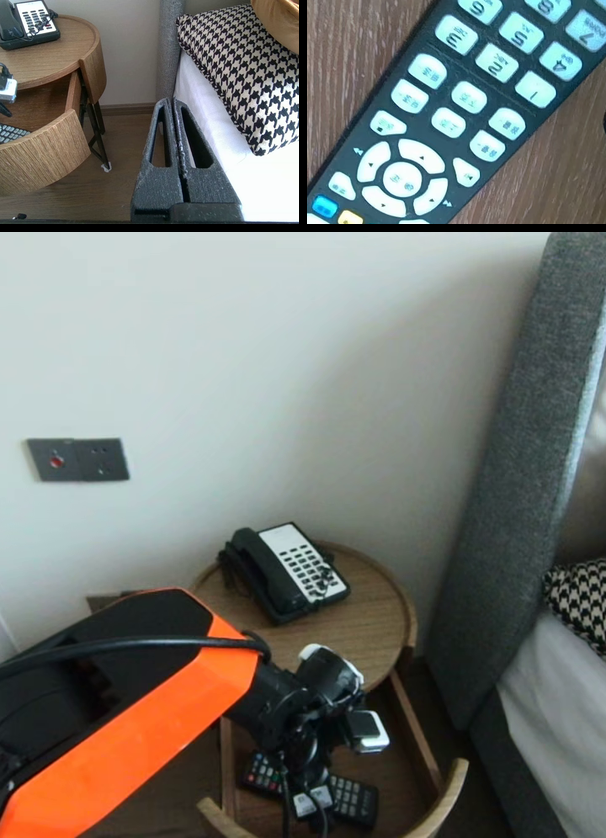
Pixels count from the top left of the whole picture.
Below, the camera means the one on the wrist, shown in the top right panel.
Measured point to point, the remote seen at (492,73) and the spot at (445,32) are two centimetres apart.
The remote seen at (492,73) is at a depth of twelve centimetres.
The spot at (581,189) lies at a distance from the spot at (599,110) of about three centimetres.
